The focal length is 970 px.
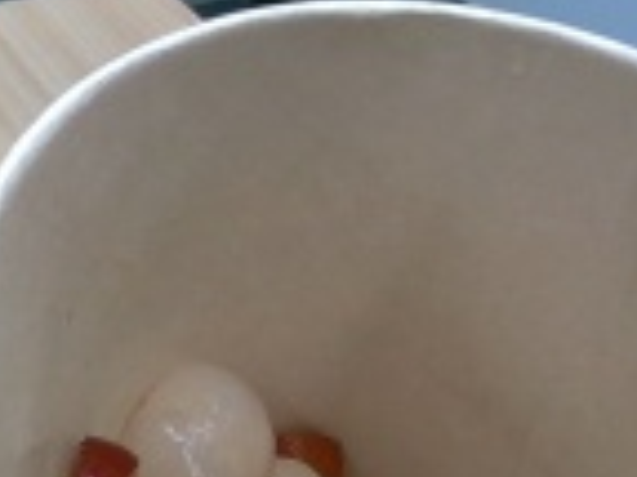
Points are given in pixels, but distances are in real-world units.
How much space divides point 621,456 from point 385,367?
1.63 inches

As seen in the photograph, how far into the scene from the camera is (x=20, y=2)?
68.1 centimetres

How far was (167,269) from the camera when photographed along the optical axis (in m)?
0.109

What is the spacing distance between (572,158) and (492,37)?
0.57 inches

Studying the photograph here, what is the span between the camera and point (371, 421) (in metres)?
0.150

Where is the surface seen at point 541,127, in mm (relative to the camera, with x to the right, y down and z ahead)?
(22, -11, 100)

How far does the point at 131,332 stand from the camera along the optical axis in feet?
0.353

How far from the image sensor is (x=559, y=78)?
9.7cm

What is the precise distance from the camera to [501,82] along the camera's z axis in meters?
0.099

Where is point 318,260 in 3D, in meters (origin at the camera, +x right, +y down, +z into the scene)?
(0.000, 0.003, 0.126)

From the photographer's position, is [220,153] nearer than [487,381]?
Yes

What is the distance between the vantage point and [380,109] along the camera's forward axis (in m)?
0.106

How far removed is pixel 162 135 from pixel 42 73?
1.831 ft

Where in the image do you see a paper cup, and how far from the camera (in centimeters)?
(407, 394), 14.3 centimeters

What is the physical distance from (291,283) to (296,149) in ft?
0.079

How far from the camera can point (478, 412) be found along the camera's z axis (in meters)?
0.136
